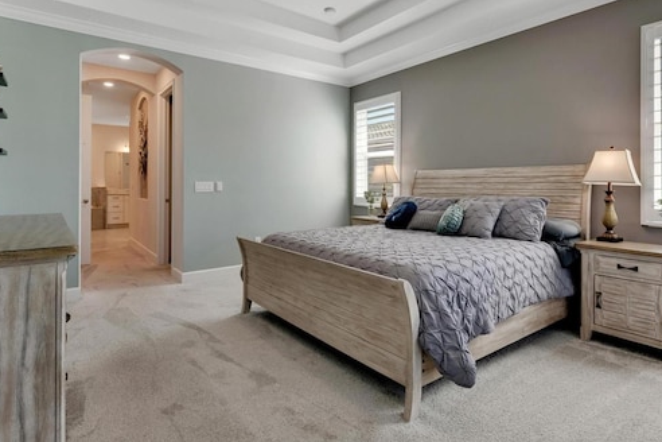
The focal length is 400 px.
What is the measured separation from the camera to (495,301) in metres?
2.30

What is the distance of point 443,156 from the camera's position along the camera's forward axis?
450 cm

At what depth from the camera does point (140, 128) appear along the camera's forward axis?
6.81 meters

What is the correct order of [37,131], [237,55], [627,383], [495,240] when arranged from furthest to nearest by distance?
[237,55] → [37,131] → [495,240] → [627,383]

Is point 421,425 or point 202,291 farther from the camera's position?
point 202,291

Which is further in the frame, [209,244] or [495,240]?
[209,244]

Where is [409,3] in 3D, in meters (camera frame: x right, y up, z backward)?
(0.74, 2.04, -3.59)

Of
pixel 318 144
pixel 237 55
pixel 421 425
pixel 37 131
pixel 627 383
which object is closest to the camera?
pixel 421 425

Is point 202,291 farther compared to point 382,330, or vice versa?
point 202,291

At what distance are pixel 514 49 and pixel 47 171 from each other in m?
4.62

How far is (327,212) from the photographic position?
19.0 feet

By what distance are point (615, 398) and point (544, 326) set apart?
753 mm

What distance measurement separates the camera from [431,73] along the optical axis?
4.59m

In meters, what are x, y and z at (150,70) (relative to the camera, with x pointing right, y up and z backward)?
(-2.46, 2.05, -5.41)

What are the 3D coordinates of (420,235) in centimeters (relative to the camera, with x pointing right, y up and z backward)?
(76, -11, -335)

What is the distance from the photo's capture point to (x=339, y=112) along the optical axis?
227 inches

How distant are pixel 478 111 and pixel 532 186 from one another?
3.40 feet

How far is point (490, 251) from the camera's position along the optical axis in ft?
8.38

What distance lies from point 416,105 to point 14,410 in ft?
14.8

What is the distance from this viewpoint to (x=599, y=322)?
2777 mm

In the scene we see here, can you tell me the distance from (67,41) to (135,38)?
0.59 metres

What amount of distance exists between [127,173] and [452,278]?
10.7 metres

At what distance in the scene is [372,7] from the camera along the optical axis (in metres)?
3.98
